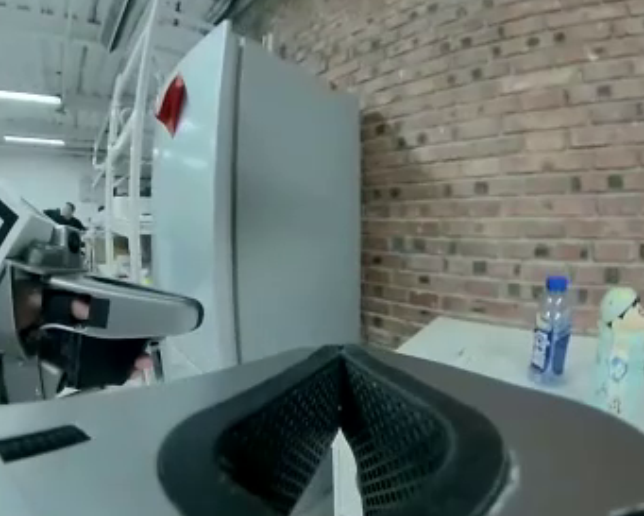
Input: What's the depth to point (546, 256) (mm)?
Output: 649 mm
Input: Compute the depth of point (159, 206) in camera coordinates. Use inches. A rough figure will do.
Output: 33 in
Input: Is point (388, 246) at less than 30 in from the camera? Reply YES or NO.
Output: NO
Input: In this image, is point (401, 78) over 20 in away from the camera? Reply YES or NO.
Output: YES
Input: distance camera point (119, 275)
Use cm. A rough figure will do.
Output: 176 cm
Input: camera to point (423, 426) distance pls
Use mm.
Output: 72 mm
